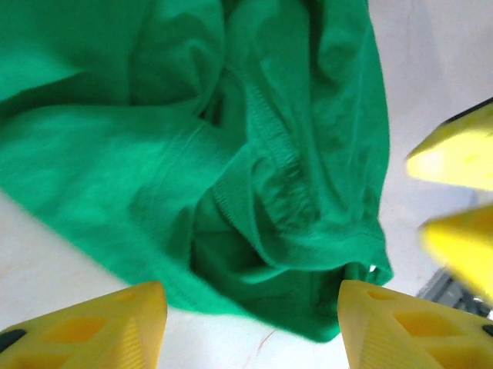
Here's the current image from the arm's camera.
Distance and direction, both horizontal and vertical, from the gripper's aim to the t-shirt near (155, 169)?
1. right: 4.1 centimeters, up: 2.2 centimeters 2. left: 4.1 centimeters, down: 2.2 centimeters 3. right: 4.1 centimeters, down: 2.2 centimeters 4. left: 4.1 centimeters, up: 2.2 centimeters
4
